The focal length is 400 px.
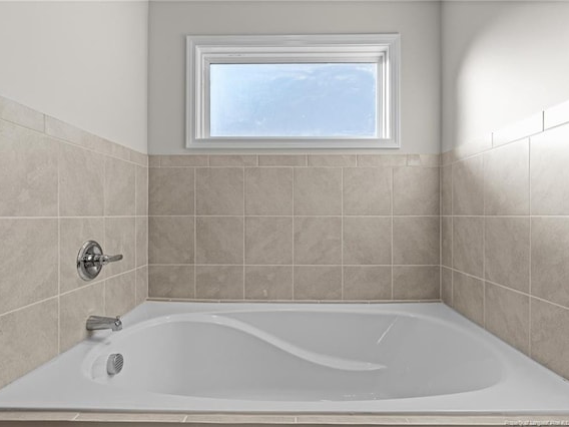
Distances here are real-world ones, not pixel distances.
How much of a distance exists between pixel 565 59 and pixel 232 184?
59.3 inches

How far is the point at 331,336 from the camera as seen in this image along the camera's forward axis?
198cm

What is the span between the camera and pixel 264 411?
3.07ft

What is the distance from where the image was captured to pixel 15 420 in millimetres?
933

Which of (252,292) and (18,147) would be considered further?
(252,292)

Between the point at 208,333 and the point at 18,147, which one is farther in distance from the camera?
the point at 208,333

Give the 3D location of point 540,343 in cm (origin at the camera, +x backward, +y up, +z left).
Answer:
(-122, -40, -79)

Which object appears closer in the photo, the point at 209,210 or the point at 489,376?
the point at 489,376

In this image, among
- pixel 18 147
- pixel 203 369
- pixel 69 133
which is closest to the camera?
pixel 18 147

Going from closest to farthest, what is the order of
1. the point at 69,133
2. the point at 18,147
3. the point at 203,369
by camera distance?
1. the point at 18,147
2. the point at 69,133
3. the point at 203,369

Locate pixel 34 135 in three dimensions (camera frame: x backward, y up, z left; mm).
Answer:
(-1228, 236, 759)

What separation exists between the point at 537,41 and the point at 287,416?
1375 millimetres

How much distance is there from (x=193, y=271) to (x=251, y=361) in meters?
0.58

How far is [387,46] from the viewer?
2.13 meters

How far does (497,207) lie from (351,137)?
2.80 feet

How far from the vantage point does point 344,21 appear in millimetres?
2124

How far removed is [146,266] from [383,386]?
1340 millimetres

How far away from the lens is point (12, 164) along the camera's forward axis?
1129 millimetres

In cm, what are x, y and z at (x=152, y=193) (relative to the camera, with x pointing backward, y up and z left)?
(-217, 11, 71)

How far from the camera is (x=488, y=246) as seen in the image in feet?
5.18

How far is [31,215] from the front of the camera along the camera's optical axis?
1.21m

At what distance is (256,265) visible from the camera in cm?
214

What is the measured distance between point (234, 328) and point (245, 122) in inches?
43.9
